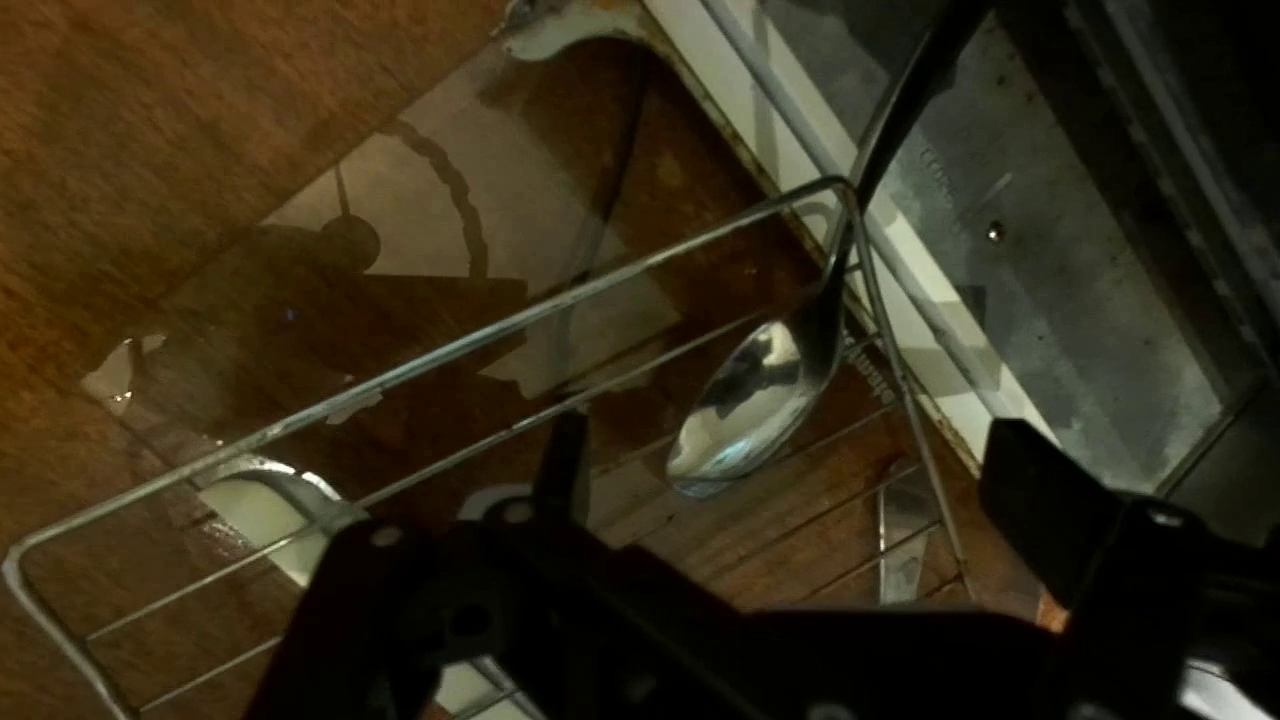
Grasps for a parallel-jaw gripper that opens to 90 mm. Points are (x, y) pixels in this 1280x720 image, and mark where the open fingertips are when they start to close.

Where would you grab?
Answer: [[228, 550], [346, 422]]

